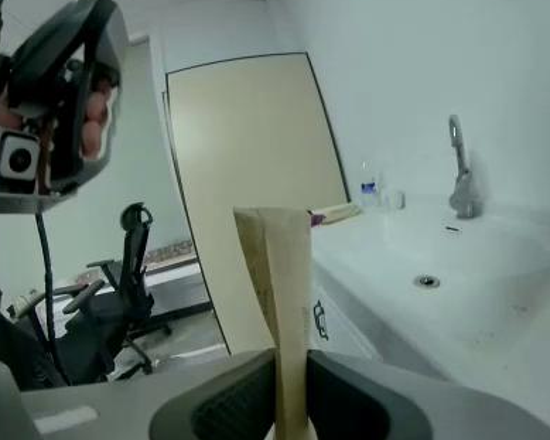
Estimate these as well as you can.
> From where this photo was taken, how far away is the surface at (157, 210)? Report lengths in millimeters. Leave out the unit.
1750
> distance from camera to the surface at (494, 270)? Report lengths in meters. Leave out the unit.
0.310
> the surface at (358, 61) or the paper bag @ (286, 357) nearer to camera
paper bag @ (286, 357)
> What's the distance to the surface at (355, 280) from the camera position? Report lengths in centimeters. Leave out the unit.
27.4
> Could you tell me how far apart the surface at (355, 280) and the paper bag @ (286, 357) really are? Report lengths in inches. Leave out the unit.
8.5
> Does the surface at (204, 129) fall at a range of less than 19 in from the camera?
no
